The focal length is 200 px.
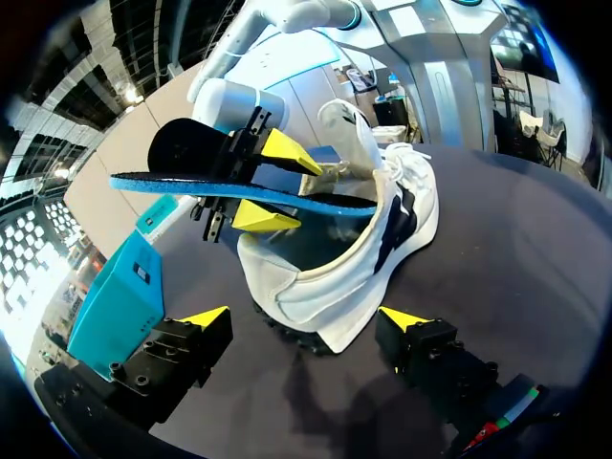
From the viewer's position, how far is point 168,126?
13.1 cm

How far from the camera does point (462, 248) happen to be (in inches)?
6.86

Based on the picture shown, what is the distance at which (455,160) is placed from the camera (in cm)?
28.5

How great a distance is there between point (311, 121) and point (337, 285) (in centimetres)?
272.7

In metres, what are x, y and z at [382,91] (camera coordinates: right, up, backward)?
(1.052, 1.935, -2.086)

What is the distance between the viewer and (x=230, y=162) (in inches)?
6.59

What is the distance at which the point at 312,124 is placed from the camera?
2.42 meters

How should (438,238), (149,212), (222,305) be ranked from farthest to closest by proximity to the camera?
1. (149,212)
2. (222,305)
3. (438,238)

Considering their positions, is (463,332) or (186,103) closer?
(463,332)

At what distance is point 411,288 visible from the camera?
0.577ft

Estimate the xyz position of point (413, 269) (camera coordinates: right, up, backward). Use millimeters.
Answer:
(116, -37, -190)

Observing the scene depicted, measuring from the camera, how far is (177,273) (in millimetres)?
417

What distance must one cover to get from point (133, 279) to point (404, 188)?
47.7 centimetres

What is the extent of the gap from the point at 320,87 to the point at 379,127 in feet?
3.22

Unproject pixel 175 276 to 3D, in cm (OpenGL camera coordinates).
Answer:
(-31.2, -10.3, -41.2)

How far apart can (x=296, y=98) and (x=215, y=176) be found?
2.59 meters

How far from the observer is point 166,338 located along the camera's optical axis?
0.06 metres

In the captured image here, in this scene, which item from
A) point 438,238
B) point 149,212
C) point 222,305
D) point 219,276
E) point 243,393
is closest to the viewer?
point 243,393

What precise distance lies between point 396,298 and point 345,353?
7.1cm

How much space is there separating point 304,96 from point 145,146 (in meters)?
2.00

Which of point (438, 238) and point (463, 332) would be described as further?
point (438, 238)

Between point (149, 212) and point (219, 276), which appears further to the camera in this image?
point (149, 212)

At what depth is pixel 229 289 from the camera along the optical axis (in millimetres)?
297
